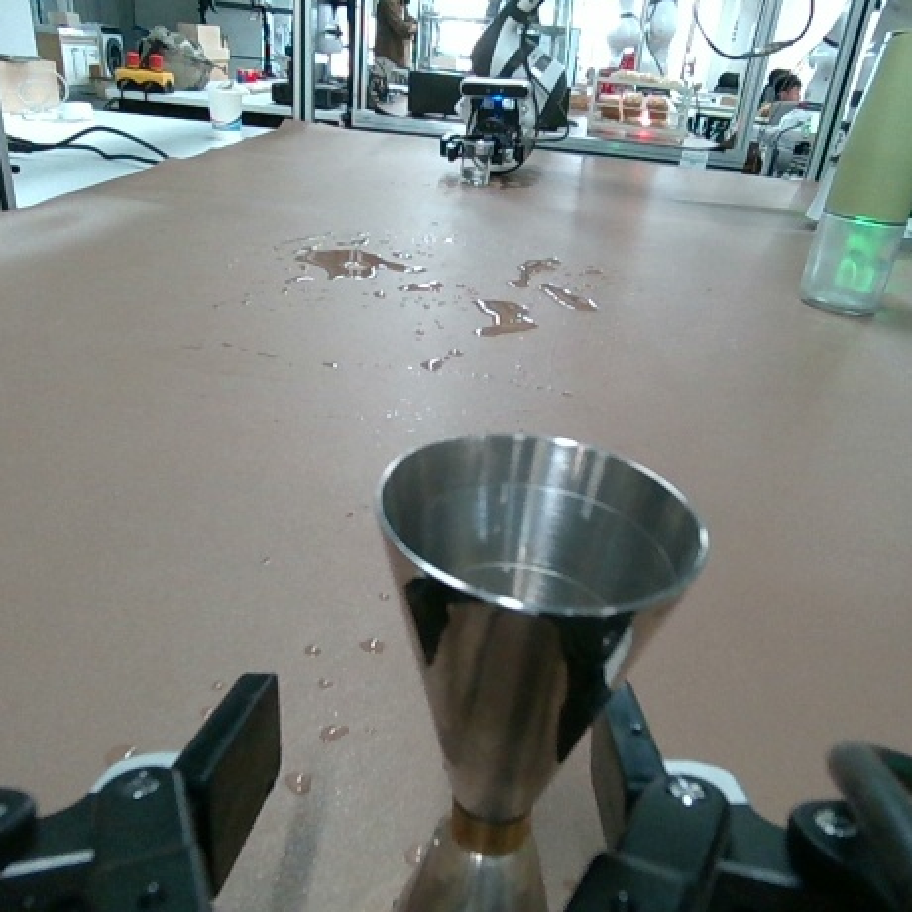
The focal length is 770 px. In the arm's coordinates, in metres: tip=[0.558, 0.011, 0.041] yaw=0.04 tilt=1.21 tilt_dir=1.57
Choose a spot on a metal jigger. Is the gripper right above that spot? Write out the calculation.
Metal jigger: pixel (538, 617)
Spot straight below the gripper: (425, 865)
Gap right in the picture: about 0.011 m
Gap up in the picture: about -0.047 m (measured parallel to the ground, though from here the point appears above the landing spot)
Picture right, in the arm's axes = (cos(yaw), sin(yaw)) = (cos(0.04), sin(0.04)) = (0.999, 0.040)
Picture up, in the arm's axes = (-sin(yaw), cos(yaw)) = (-0.040, 0.999)
Move = gap right * picture right + gap up * picture up = 0.011 * (0.999, 0.040) + (-0.047) * (-0.040, 0.999) = (0.013, -0.047) m
New position = tip + move = (0.558, 0.011) + (0.013, -0.047) = (0.571, -0.036) m
Length of the move = sqrt(0.013^2 + (-0.047)^2) = 0.049 m
Lined up (within 0.02 m)? 0.049 >= 0.02, so no
